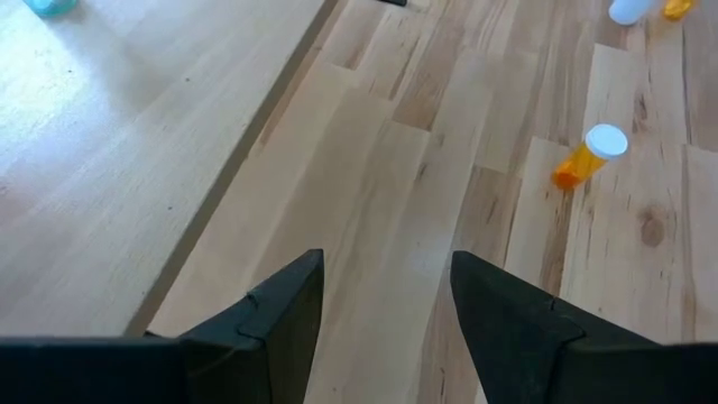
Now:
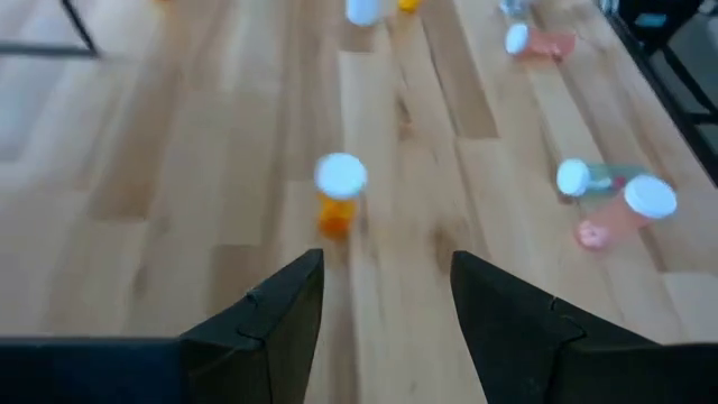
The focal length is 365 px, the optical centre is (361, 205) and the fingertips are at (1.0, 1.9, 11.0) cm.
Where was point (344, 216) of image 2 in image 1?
[576, 174]
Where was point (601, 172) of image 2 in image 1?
out of view
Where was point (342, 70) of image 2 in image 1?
[594, 59]
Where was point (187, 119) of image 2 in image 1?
[465, 69]
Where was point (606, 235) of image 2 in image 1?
out of view
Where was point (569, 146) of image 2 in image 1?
out of view
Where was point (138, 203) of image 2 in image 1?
[426, 120]
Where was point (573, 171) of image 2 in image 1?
out of view
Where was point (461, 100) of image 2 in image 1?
[702, 113]
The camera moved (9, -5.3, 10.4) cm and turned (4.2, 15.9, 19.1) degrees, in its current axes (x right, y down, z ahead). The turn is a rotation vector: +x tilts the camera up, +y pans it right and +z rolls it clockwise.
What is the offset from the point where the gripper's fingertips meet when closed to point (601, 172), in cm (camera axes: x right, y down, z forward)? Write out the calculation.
Match in image 1: out of view, so can't triangulate
Estimated depth: about 28.0 cm
Right of the camera: about 18.7 cm
Down from the camera: about -2.6 cm
Offset = (right, down, depth) - fingertips = (18.7, -2.6, 28.0) - (1.0, 1.9, 11.0) = (17.7, -4.5, 17.0) cm
If I closed now, would that point be between the fingertips? no
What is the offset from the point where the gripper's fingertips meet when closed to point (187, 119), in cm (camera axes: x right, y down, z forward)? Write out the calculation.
Match in image 1: (465, 69)
Lens distortion: small
With the camera's turn undone = (465, 69) rotated by (-4.2, -15.9, -19.1) degrees = (319, 92)
Shift in x = 319 - 187 = 132 px
Pixels from centre = 319 - 361 = -42 px
Depth = (focal length * move right - pixels from centre * move ahead) / shift = (365 * 9 - (-42) * 10.4) / 132 = (3285 - (-436.8)) / 132 = 3721.8 / 132 = 28.2 cm
Right of the camera = (x - centre x) * depth / focal length = (187 - 361) * 28.2 / 365 = -13.4 cm
Down from the camera = (y - centre y) * depth / focal length = (119 - 205) * 28.2 / 365 = -6.6 cm
Offset = (right, down, depth) - fingertips = (-13.4, -6.6, 28.2) - (1.0, 1.9, 11.0) = (-14.4, -8.5, 17.2) cm
If I closed now, would that point be between the fingertips? no
